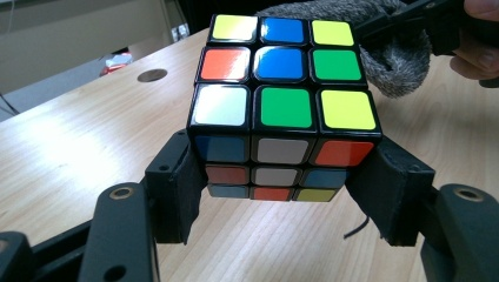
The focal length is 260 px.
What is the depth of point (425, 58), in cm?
19.5
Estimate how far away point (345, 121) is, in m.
0.080
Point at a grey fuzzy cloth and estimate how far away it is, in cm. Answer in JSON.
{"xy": [396, 61], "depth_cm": 19.5}
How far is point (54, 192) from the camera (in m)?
0.233
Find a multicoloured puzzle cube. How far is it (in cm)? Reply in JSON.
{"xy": [283, 123], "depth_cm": 8.0}
